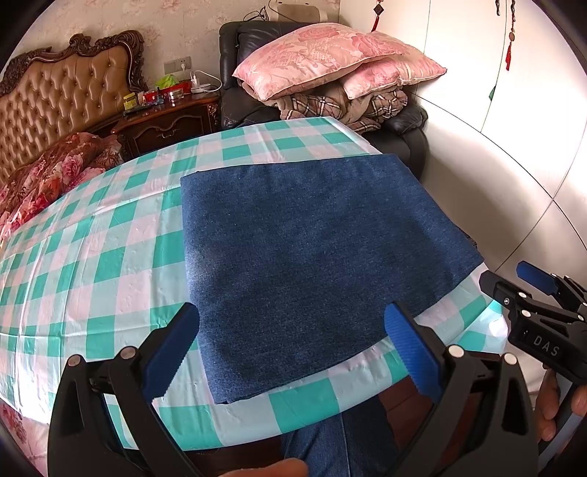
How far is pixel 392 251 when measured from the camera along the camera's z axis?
0.724 ft

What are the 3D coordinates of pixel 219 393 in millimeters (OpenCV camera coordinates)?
(-55, 115, 136)

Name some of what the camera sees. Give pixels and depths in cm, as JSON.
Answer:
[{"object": "nightstand", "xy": [164, 121], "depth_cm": 86.2}, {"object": "blue denim pants", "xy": [315, 252], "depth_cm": 22.1}, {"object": "teal-and-white checked table", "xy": [109, 239], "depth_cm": 28.0}]

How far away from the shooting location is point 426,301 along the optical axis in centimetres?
18.2

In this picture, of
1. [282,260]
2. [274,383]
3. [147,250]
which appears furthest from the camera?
[147,250]

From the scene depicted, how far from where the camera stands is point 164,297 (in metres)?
0.222

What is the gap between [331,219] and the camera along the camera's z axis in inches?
9.75

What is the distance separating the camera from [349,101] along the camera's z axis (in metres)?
0.724

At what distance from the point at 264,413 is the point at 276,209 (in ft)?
0.696

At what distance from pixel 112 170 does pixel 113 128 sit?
66.0 centimetres

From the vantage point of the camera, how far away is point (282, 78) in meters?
0.585

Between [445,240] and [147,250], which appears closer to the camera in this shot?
[445,240]

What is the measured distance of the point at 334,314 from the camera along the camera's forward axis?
177mm

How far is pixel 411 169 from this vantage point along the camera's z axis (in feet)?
2.916

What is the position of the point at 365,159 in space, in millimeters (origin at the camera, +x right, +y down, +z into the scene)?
(102, -114, 293)

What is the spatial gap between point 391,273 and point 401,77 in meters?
0.880

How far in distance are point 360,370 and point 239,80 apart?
1280mm

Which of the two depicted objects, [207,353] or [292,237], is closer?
[207,353]
